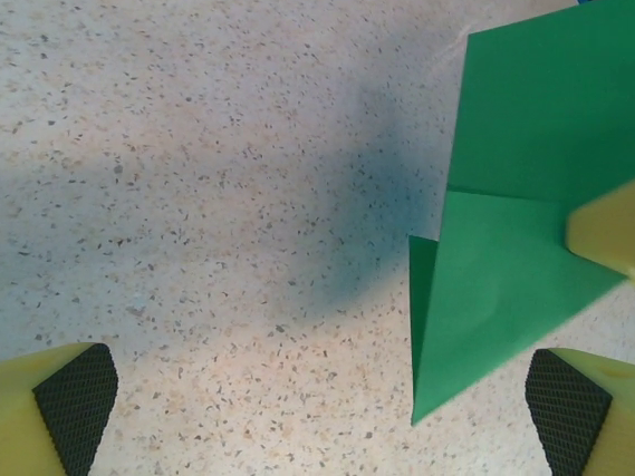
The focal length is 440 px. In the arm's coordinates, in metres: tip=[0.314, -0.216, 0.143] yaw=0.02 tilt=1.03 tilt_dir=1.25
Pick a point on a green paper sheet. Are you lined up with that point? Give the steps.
Green paper sheet: at (564, 119)
Going straight down, the gripper lands at: (182, 395)
Error right in the picture ~ 0.124 m
Error up in the picture ~ 0.113 m
Picture right, in the arm's axes = (cos(yaw), sin(yaw)) = (cos(0.02), sin(0.02)) = (1.000, 0.020)
Picture up, in the arm's axes = (-sin(yaw), cos(yaw)) = (-0.020, 1.000)
Move = error right * picture right + error up * picture up = 0.124 * (1.000, 0.020) + 0.113 * (-0.020, 1.000) = (0.122, 0.115) m
Goal = tip + move = (0.314, -0.216) + (0.122, 0.115) = (0.436, -0.101) m
Length of the move = sqrt(0.122**2 + 0.115**2) = 0.168 m
Lined up (within 0.02 m)? 0.168 >= 0.02, so no
